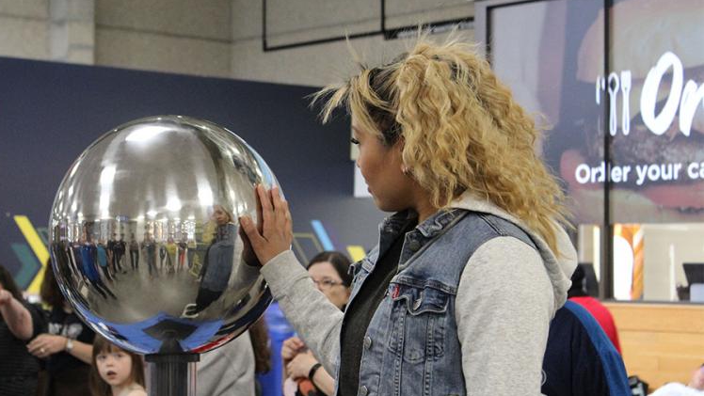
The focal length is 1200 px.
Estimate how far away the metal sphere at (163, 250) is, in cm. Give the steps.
Edge pixels: (166, 115), (166, 351)
True size ≈ 29.0 cm
Apparent size = 351 − 115 = 236 px
Distance = focal length × true size ÷ apparent size = 1200 × 29.0 ÷ 236 = 147.5 cm
